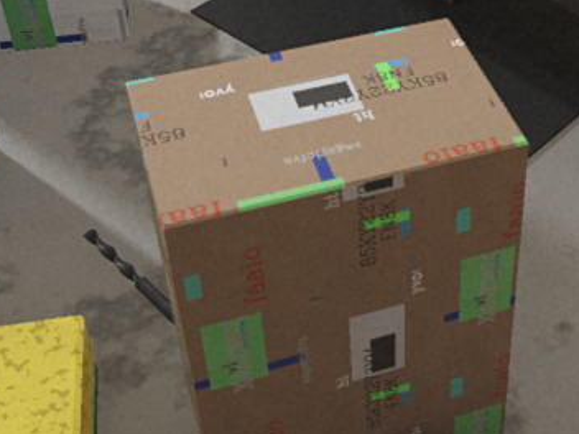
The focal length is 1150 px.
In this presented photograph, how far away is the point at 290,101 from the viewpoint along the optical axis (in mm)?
336

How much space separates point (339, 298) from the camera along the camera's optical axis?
0.340 meters

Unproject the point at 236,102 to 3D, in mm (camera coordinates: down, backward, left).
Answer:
(-33, -337, 15)

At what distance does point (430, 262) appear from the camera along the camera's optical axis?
34.0 centimetres

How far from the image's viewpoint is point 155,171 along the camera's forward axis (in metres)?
0.318

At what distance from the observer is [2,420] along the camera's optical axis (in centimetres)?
41.2

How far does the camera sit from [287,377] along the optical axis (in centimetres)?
35.8

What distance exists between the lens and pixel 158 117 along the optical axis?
335 millimetres

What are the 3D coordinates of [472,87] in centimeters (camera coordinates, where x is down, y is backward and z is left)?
(-3.8, -33.5, -5.4)

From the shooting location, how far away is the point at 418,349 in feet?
1.203

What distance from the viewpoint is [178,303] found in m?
0.323
